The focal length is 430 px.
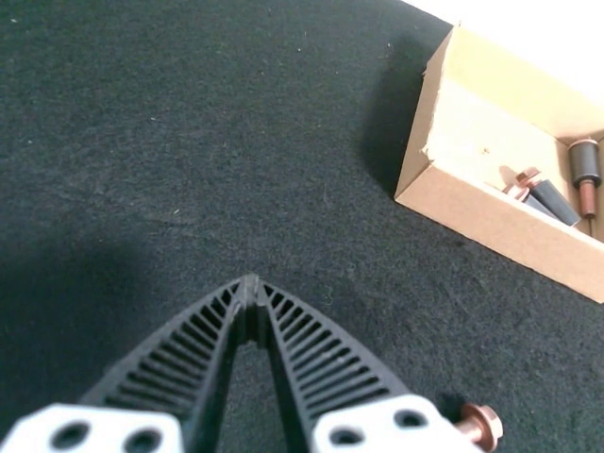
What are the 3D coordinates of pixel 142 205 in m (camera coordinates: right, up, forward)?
(-0.082, 0.012, 0.221)

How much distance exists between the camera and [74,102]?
243 millimetres

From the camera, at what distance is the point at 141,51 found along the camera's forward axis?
10.99 inches

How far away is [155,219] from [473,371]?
18.4cm

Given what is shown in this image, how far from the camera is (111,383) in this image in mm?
84

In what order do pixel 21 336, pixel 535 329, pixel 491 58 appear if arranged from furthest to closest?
pixel 491 58
pixel 535 329
pixel 21 336

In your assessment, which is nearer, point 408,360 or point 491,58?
point 408,360

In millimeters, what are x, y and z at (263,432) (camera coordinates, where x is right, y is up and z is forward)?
(-16, -88, 184)

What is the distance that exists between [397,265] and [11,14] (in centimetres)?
28.8

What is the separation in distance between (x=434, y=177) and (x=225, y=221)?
12.3cm

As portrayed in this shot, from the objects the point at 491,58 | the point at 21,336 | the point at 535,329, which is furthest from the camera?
the point at 491,58

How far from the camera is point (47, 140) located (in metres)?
0.23

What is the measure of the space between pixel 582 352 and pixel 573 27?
348 millimetres

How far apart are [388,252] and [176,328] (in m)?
0.17

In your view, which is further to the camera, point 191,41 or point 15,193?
point 191,41

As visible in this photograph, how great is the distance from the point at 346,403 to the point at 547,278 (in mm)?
238

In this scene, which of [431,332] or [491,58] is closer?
[431,332]

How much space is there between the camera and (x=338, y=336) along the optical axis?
0.10 metres

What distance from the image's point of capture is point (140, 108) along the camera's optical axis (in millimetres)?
255

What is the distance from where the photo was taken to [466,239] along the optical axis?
269 mm

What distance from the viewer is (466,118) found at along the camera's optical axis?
1.160 ft

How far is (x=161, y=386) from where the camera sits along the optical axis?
86mm

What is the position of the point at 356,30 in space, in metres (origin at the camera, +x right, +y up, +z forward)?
(0.046, 0.165, 0.357)
